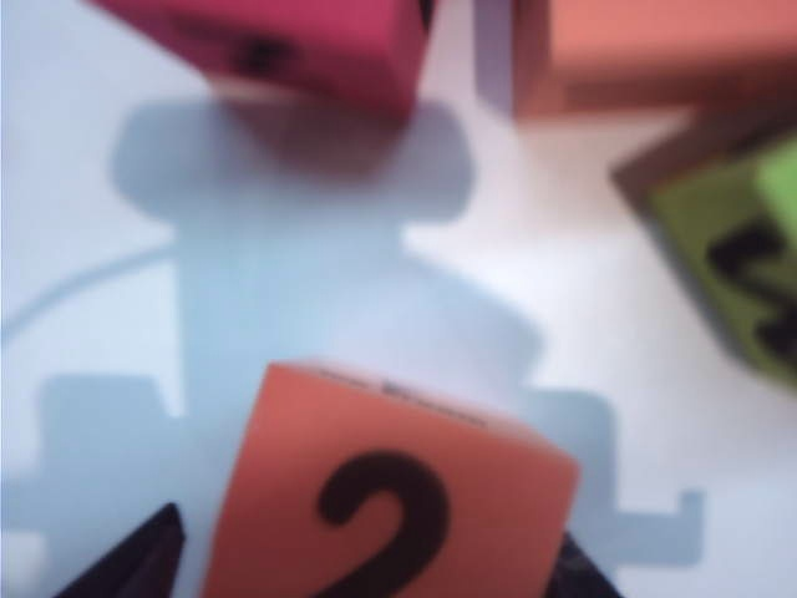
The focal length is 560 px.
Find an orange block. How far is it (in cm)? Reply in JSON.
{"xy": [371, 491], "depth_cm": 7.7}
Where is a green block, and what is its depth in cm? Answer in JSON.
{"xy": [726, 214], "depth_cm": 9.7}
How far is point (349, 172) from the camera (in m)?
0.132
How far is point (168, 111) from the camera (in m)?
0.135
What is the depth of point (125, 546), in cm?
8.3
